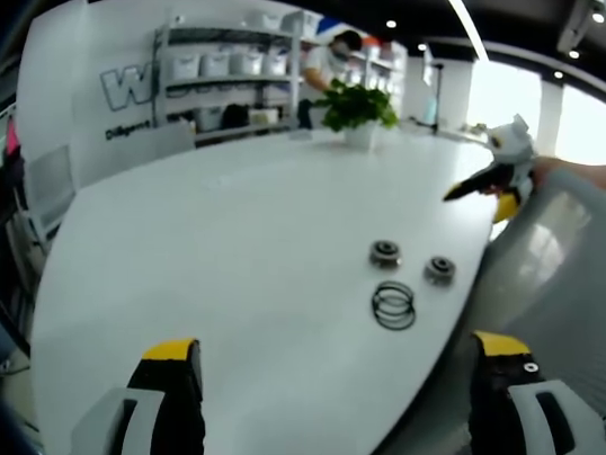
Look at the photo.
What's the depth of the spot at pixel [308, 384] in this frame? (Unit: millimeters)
around 162 mm

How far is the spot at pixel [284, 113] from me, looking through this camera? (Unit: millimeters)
around 2903 mm

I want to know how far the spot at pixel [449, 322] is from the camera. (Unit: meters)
around 0.201 m

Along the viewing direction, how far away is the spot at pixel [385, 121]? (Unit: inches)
around 34.7 in

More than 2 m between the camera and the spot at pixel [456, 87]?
yep

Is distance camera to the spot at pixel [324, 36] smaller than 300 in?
yep

